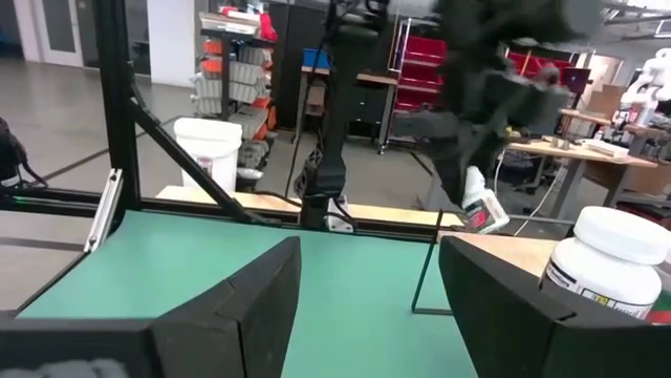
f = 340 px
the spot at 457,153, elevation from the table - 280 mm.
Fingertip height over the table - 305 mm.
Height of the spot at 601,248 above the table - 265 mm.
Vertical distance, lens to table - 364 mm.
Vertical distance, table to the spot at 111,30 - 326 mm.
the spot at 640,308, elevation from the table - 237 mm.
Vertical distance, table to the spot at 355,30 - 380 mm.
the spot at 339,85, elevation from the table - 295 mm.
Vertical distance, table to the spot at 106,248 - 0 mm.
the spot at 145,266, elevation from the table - 0 mm.
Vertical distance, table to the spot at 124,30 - 329 mm.
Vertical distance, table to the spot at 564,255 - 248 mm.
